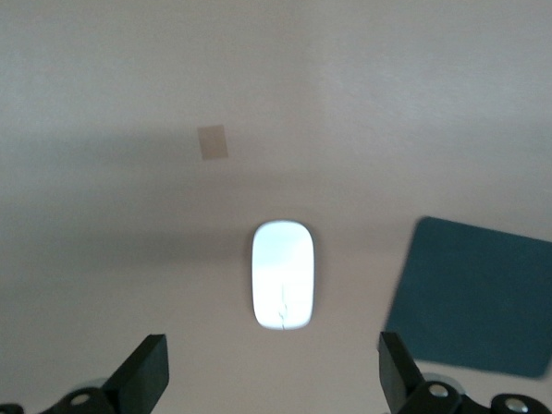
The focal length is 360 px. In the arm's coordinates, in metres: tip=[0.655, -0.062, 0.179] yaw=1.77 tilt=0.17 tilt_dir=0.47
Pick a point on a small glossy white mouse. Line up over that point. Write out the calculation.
Small glossy white mouse: at (283, 244)
Spot straight below the gripper: (277, 220)
Gap right in the picture ≈ 0.005 m
Gap up in the picture ≈ -0.021 m
Picture right, in the arm's axes = (cos(yaw), sin(yaw)) = (cos(1.77), sin(1.77)) = (-0.198, 0.980)
Picture up, in the arm's axes = (-sin(yaw), cos(yaw)) = (-0.980, -0.198)
Move = gap right × picture right + gap up × picture up = 0.005 × (-0.198, 0.980) + (-0.021) × (-0.980, -0.198) = (0.020, 0.009) m
Target = tip + move = (0.655, -0.062) + (0.020, 0.009) = (0.675, -0.053) m
Length of the move = √(0.020² + 0.009²) = 0.022 m
Lined up already (within 0.02 m)? 0.022 ≥ 0.02, so no
